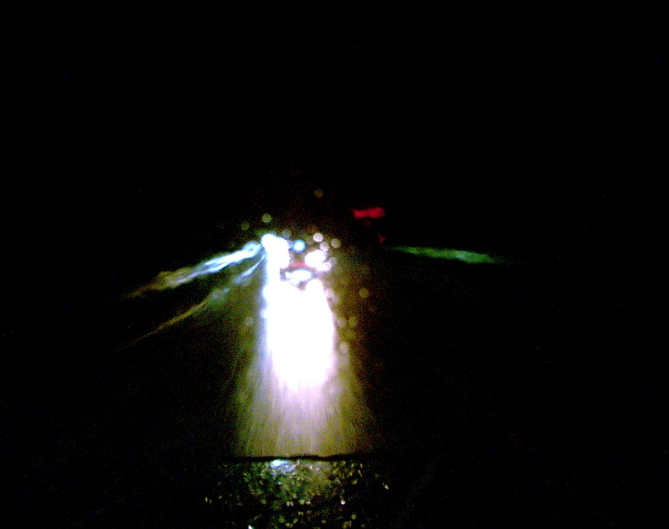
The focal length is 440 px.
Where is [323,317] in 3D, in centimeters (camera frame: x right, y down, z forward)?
(-24, 108, 909)

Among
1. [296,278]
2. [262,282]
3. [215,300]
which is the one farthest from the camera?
[296,278]

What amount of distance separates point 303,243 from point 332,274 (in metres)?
1.81

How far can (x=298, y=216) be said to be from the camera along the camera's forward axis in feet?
57.7

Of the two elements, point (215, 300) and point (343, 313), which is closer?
point (343, 313)

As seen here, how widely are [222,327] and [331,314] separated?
236 centimetres

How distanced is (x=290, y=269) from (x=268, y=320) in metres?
7.98

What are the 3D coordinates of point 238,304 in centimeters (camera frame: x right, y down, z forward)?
(-243, 101, 1094)

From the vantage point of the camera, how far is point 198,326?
327 inches

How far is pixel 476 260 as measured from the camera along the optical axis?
16.4 meters

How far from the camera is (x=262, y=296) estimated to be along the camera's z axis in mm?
12311

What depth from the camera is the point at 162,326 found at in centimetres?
817

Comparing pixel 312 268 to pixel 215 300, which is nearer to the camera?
pixel 215 300

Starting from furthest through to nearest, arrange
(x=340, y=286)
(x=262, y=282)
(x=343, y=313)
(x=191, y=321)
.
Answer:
1. (x=262, y=282)
2. (x=340, y=286)
3. (x=343, y=313)
4. (x=191, y=321)

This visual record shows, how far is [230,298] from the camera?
11862 millimetres

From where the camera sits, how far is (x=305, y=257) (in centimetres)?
1774

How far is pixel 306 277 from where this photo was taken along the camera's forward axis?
17.7 m

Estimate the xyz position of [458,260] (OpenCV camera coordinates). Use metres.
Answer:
(4.85, -0.16, 17.69)

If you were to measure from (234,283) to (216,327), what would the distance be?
23.2 ft

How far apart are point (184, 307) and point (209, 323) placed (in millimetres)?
2101

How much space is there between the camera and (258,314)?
9446 millimetres

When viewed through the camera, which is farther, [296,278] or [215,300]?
[296,278]

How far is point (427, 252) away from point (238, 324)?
15027 millimetres
